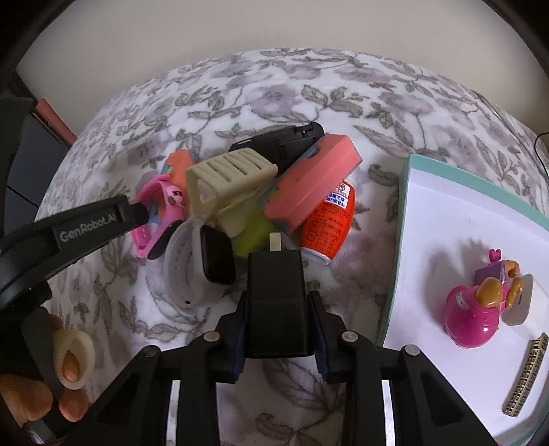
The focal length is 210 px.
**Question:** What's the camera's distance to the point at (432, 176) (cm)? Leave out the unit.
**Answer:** 11.9

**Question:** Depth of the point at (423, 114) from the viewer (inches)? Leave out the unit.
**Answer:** 6.3

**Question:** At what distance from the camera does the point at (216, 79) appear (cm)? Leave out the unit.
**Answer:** 25.4

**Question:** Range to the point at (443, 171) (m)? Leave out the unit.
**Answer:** 0.111

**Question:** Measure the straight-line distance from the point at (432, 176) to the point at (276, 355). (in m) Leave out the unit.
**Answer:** 0.154

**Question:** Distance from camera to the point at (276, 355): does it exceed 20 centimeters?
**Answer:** No.

